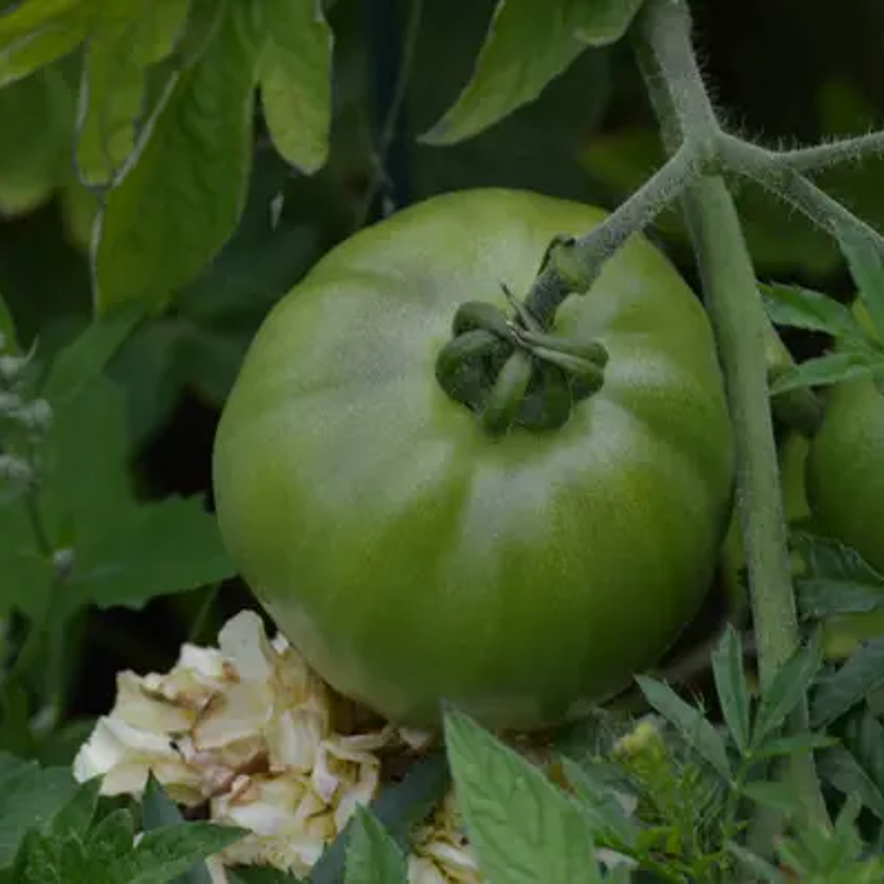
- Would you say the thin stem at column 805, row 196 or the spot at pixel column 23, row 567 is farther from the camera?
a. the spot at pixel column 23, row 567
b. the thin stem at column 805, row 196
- a
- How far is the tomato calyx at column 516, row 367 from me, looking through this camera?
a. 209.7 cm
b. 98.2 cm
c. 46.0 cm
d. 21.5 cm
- c
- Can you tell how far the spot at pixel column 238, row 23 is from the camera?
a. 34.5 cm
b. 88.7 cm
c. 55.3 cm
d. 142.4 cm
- c
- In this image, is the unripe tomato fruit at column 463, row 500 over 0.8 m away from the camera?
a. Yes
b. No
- b
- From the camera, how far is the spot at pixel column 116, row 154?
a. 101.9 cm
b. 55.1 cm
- b
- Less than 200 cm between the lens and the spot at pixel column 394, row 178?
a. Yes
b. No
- a
